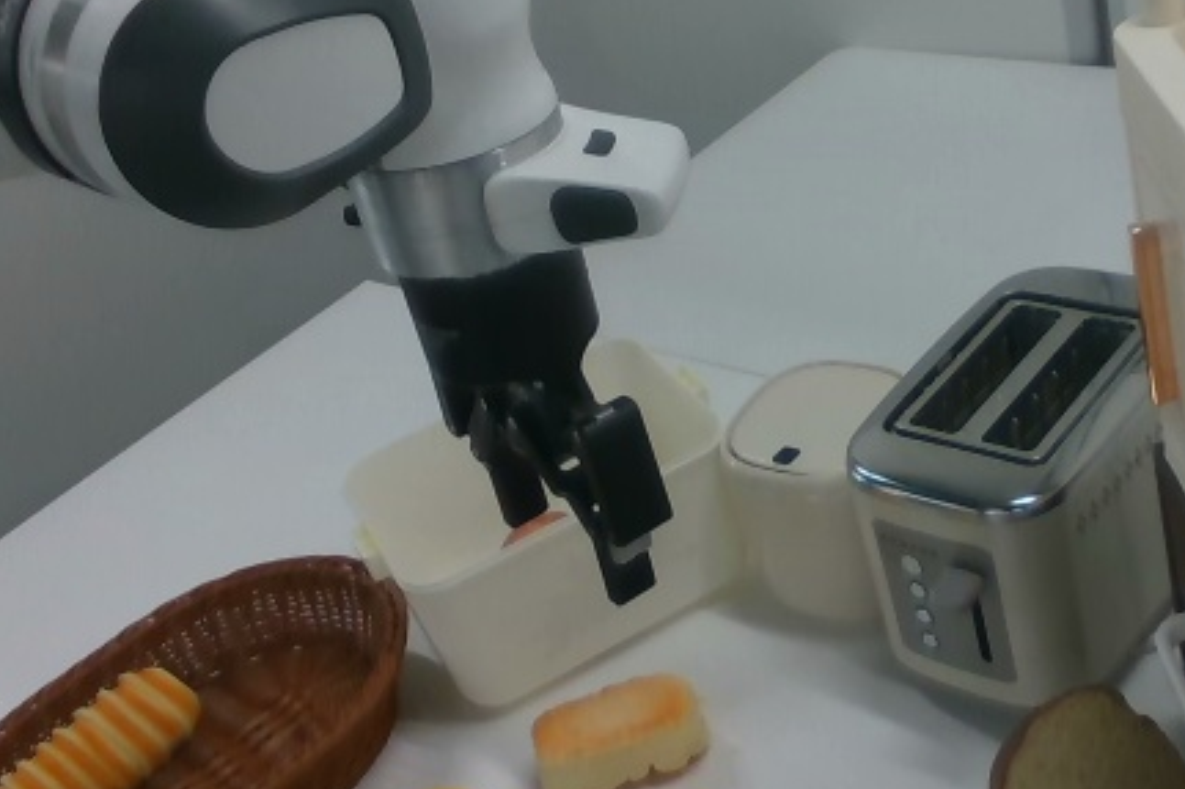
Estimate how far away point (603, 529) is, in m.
0.70
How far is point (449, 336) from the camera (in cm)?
66.8
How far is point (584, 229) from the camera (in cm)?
63.8
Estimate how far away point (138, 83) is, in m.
0.53
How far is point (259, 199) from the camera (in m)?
0.56
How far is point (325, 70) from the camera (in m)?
0.55
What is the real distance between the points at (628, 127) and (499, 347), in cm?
10.2
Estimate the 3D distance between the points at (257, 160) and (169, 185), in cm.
2.9
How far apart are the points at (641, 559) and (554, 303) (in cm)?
12.1
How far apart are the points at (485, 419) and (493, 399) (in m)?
0.01
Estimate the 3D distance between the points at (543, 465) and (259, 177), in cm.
19.6
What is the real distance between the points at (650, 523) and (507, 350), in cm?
9.3
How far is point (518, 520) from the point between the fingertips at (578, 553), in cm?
4.4
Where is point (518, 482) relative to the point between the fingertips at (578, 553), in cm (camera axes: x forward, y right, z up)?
2.0, -3.1, 3.1
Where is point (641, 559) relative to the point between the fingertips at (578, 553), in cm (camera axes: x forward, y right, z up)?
-5.1, 3.3, 0.3
